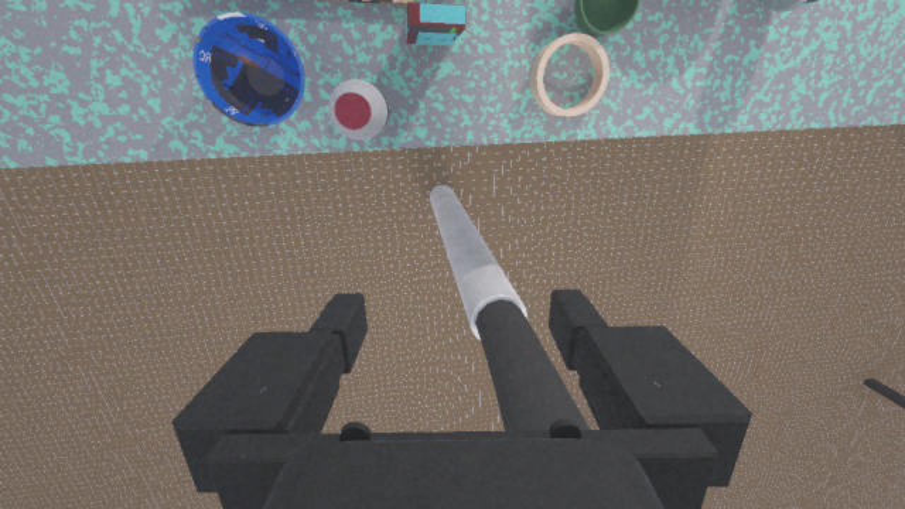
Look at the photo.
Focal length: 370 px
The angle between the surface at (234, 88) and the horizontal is 49 deg.
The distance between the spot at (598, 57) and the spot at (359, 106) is 12.2 inches.
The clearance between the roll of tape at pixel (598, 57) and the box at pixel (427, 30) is 4.1 inches.
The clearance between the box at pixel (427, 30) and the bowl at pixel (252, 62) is 4.5 inches.
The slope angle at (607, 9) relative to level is 0 deg.
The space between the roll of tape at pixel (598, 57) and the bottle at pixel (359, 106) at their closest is 7.1 inches.
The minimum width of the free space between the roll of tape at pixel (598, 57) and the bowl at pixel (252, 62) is 10.4 inches.
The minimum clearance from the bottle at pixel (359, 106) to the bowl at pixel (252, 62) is 1.4 inches.
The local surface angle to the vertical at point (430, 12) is 89 deg.
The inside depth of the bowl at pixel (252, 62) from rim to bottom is 1.9 inches.
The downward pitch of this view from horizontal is 67 deg.
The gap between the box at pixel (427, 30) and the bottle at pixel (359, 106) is 2.4 inches.
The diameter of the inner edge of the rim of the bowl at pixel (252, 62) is 3.9 inches.
